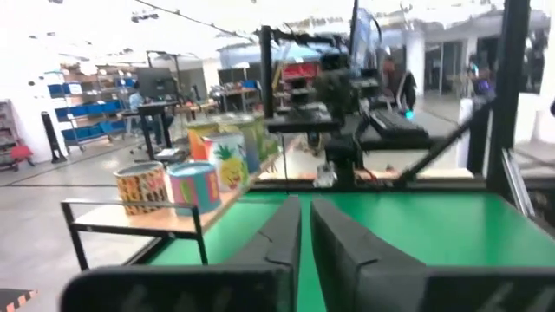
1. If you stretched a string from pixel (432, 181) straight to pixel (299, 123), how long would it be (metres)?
Approximately 0.539 metres.
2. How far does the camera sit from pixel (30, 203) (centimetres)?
Approximately 320.1 centimetres.
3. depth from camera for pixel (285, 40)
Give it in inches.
Approximately 46.4 inches.
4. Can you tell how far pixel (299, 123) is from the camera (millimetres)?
Approximately 1109 millimetres.
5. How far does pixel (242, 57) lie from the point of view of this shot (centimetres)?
Approximately 479.4 centimetres.
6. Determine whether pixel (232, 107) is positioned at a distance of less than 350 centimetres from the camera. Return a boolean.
False
